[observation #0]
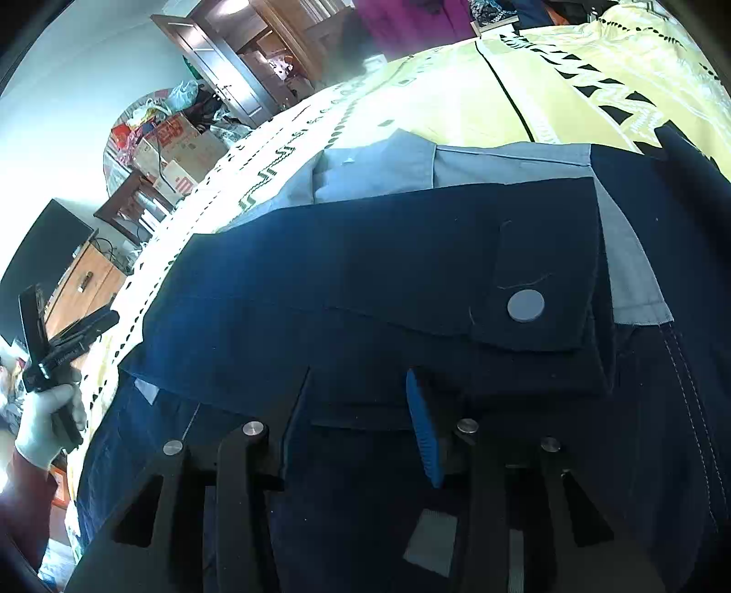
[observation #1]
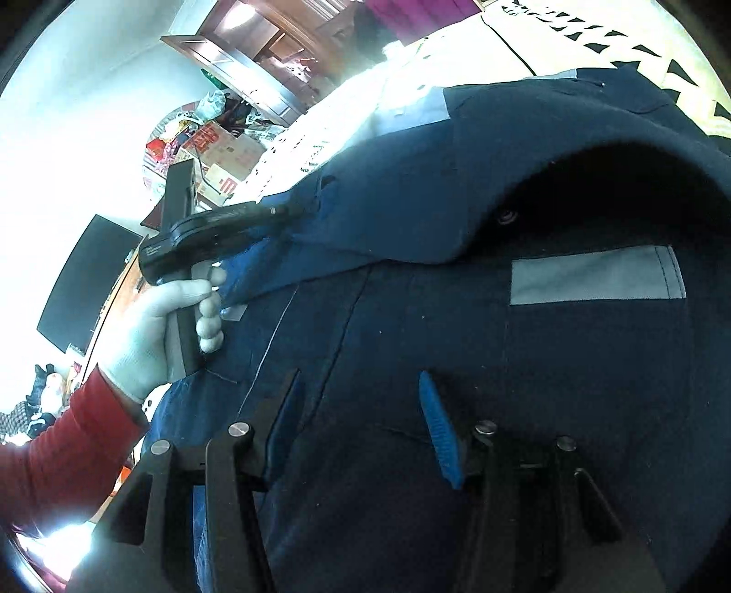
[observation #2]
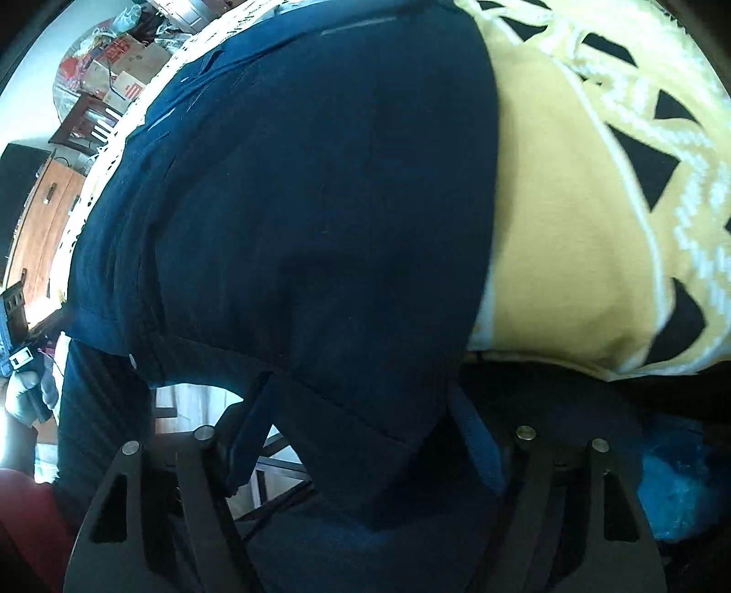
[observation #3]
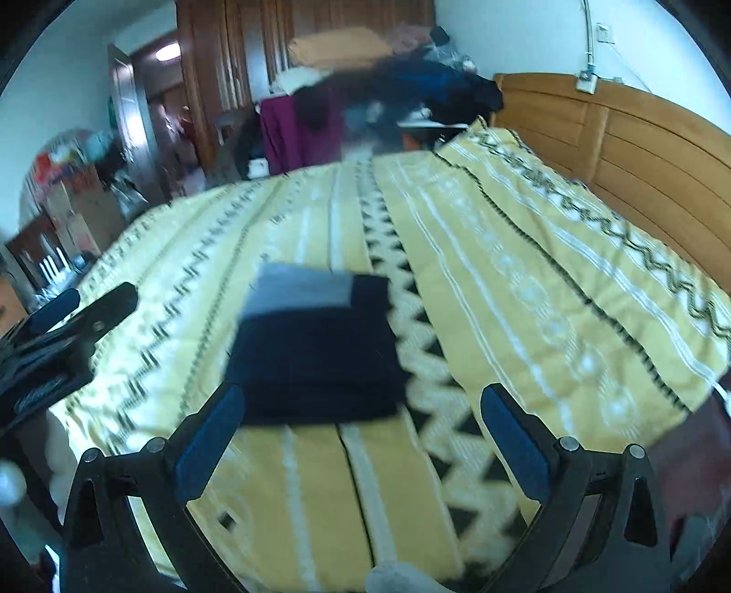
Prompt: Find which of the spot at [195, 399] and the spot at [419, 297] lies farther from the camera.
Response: the spot at [419, 297]

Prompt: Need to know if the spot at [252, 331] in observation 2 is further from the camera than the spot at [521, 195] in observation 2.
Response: yep

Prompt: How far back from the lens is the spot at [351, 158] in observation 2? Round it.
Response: About 0.11 m.

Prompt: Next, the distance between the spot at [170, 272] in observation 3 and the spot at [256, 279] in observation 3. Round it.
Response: ~0.31 m

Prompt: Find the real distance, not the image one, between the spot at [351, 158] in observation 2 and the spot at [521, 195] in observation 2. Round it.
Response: Somewhere around 0.07 m.

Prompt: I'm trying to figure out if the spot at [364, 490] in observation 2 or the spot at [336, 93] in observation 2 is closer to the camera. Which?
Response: Looks like the spot at [364, 490] in observation 2.

